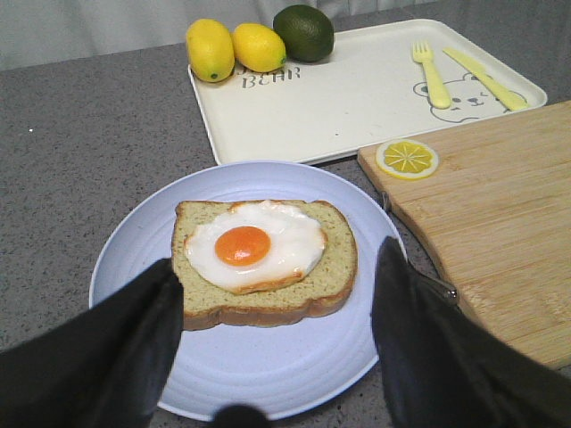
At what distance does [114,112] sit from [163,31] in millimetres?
194

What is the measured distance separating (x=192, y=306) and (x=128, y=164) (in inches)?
8.56

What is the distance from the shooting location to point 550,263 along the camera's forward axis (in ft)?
1.056

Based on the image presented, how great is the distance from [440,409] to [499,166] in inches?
14.53

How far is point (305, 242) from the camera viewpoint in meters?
0.321

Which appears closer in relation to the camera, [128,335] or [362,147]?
[128,335]

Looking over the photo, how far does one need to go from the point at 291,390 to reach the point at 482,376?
0.727ft

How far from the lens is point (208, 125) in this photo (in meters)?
0.489

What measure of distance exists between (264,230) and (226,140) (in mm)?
176

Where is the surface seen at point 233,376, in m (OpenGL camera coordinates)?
(-0.034, -0.118, -0.284)

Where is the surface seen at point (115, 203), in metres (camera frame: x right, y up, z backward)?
(-0.161, -0.009, -0.416)

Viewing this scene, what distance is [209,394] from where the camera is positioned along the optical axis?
27.3 centimetres

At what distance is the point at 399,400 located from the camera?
0.096 m

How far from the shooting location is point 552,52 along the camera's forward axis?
600 millimetres

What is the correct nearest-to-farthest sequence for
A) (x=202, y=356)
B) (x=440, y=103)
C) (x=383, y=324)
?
(x=383, y=324), (x=202, y=356), (x=440, y=103)

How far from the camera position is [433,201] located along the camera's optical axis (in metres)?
0.373

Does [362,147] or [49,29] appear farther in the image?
[49,29]

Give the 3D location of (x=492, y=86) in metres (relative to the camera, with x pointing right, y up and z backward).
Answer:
(0.247, 0.129, -0.527)

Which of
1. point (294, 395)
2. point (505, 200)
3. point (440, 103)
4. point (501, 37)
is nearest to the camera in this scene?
point (294, 395)

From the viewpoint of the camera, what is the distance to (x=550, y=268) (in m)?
0.318

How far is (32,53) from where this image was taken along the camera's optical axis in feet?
2.054

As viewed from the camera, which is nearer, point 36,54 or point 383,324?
point 383,324

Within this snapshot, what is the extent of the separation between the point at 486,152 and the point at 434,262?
0.145 m
